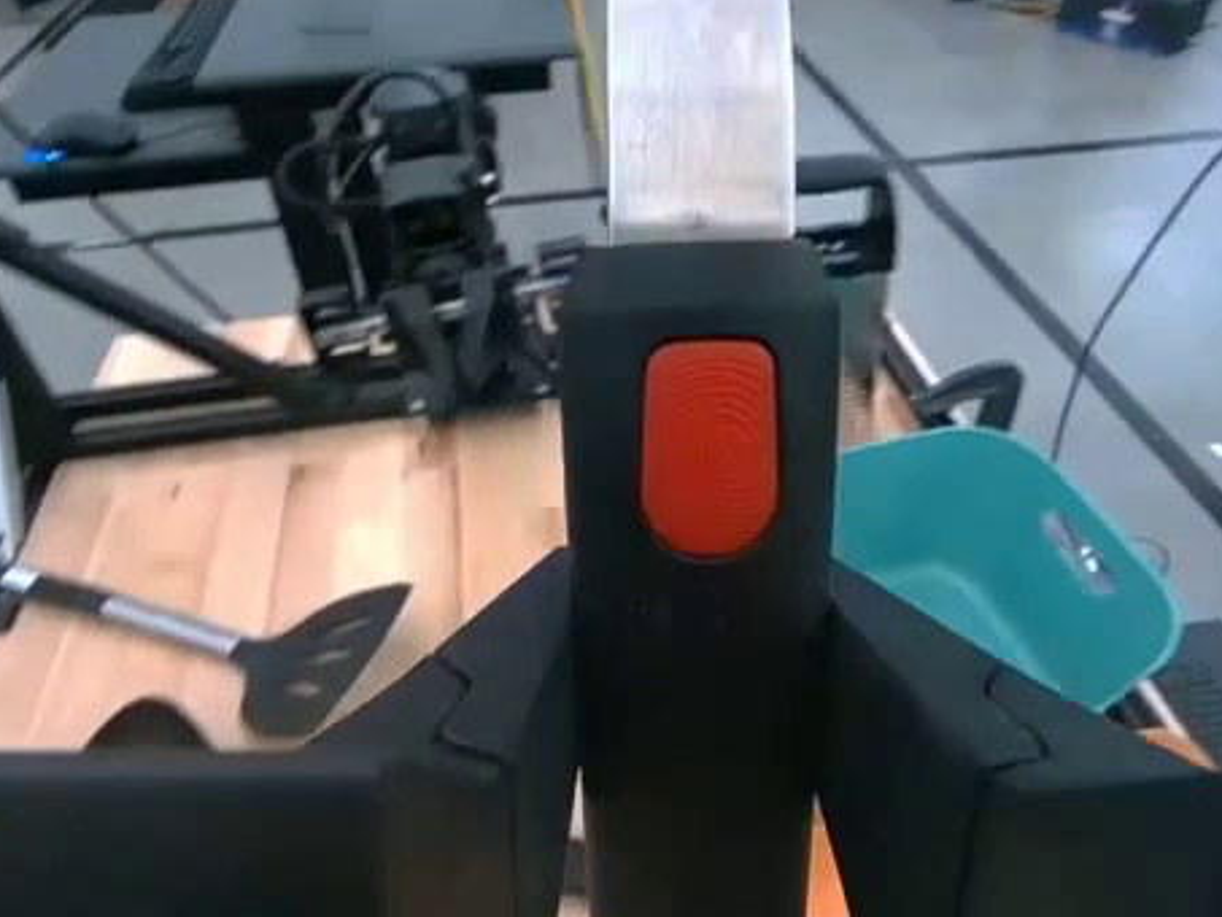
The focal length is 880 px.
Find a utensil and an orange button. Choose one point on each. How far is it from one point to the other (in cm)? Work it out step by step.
Utensil: at (300, 664), depth ≈ 56.0 cm
Orange button: at (710, 422), depth ≈ 8.0 cm
Gap across the image ≈ 25.9 cm
Depth gap = 56.0 - 8.0 = 48.0 cm
Distance = √(gap across the image² + depth gap²) = √(25.9² + 48.0²) = 54.5 cm
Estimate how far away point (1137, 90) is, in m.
3.464
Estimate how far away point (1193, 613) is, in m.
1.609
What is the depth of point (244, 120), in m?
1.062
